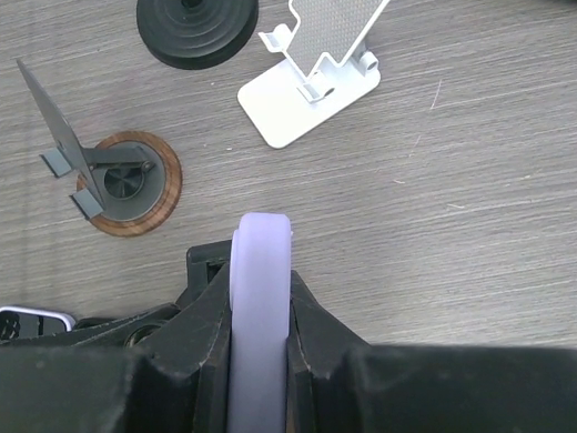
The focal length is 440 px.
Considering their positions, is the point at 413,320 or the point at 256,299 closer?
the point at 256,299

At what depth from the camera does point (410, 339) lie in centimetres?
32.5

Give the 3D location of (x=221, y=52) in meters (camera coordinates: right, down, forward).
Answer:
(-0.058, -0.141, 0.377)

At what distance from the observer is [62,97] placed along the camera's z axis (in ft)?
1.288

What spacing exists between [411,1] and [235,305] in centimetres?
37.2

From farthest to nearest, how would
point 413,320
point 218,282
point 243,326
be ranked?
point 413,320 > point 218,282 > point 243,326

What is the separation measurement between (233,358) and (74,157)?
23.5 cm

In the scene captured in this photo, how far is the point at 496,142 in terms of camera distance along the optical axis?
35.1 cm

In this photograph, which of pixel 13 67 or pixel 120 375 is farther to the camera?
pixel 13 67

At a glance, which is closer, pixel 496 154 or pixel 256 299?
pixel 256 299

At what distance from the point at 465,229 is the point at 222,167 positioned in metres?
0.200

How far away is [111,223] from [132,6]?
210 millimetres

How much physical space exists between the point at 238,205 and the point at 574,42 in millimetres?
302

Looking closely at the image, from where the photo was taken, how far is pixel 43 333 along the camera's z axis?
1.107 feet

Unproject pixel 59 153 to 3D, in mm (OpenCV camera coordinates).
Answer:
(-173, -47, 319)

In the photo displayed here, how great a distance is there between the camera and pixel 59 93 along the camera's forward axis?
39.4 centimetres

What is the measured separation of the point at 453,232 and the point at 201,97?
0.238m

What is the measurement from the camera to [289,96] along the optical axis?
1.200ft

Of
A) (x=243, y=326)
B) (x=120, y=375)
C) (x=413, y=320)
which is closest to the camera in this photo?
(x=120, y=375)

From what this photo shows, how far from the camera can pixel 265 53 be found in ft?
1.260

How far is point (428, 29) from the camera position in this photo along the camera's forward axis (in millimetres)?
375

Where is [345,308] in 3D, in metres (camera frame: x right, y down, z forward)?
(0.043, 0.070, 0.333)

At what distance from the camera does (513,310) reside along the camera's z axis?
0.324 metres
